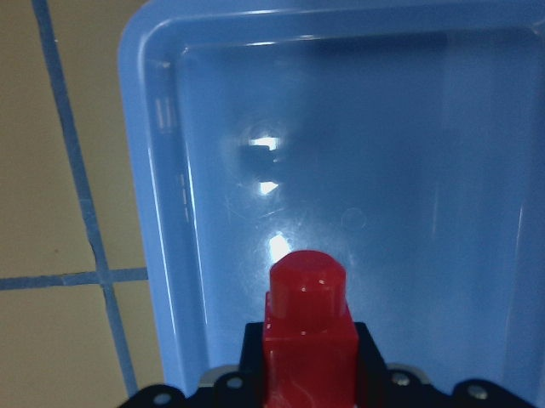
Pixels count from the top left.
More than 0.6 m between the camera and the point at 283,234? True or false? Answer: False.
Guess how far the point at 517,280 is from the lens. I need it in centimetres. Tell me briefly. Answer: The point at 517,280 has a depth from the camera of 26.4 cm.
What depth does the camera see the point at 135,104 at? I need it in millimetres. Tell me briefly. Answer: Along the camera's viewing axis, the point at 135,104 is 221 mm out.
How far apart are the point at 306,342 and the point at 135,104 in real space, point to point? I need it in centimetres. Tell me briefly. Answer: The straight-line distance between the point at 306,342 and the point at 135,104 is 16.3 cm.
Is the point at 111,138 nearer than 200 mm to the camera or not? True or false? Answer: False.
